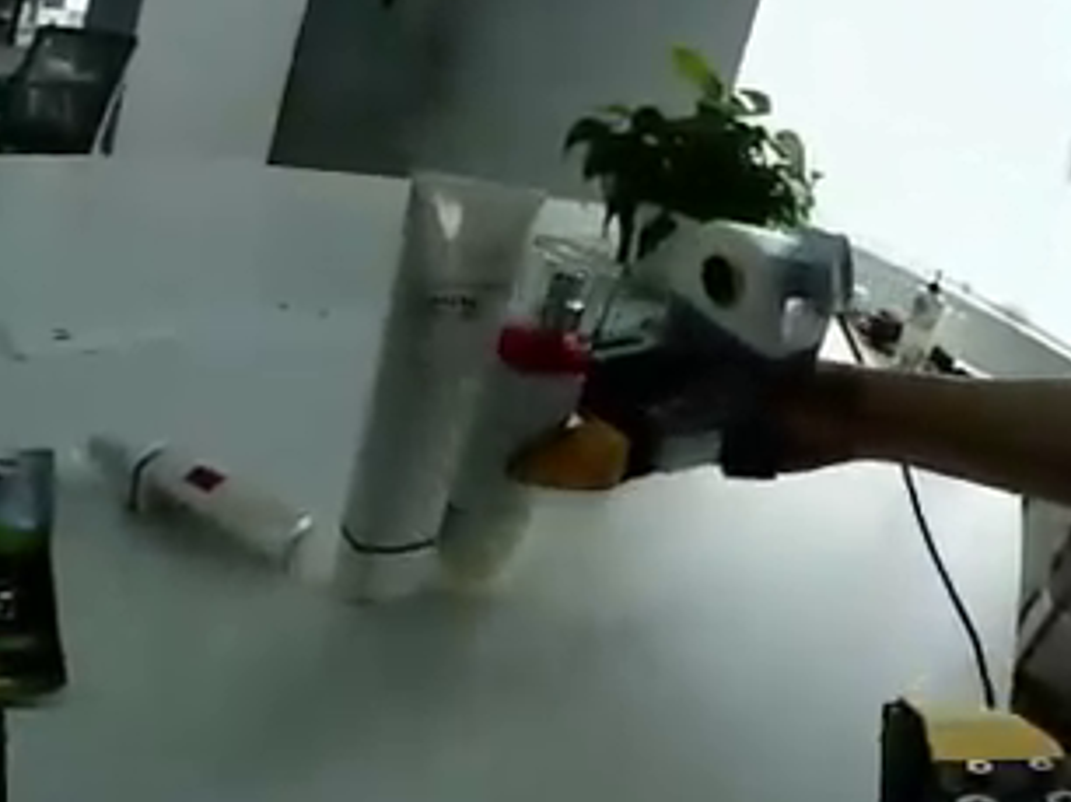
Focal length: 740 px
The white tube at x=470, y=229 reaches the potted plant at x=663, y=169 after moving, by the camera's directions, 29.2 cm right, 23.8 cm up and 72.1 cm forward.
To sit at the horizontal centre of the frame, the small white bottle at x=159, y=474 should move right.
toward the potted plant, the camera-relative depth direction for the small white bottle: farther
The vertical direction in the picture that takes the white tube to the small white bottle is down.
